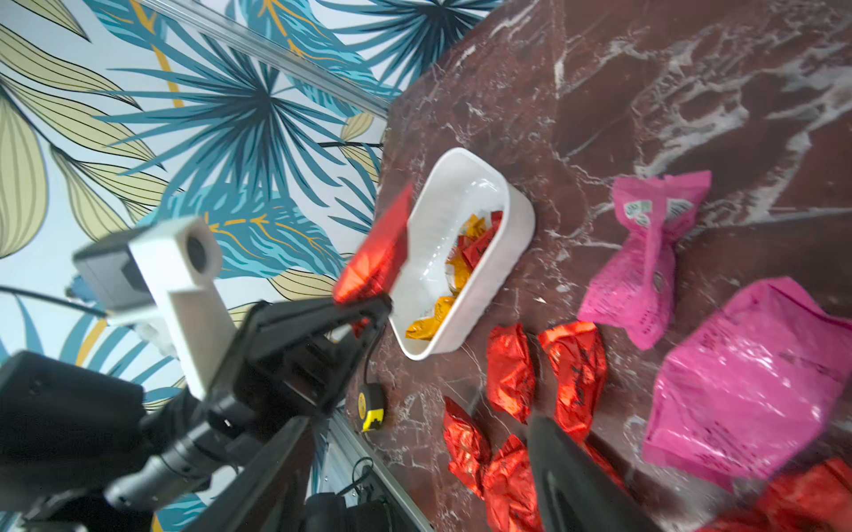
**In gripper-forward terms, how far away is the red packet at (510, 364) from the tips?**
about 167 mm

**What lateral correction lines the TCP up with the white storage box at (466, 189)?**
right: 65 mm

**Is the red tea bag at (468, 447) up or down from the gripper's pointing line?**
down

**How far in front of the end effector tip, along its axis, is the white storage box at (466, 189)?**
about 367 mm

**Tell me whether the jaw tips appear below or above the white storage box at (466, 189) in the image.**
below

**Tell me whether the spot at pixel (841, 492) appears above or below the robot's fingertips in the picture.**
below

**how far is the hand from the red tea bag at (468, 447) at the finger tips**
about 282 mm

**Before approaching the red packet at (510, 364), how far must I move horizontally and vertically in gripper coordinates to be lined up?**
right: 92 mm and down: 135 mm

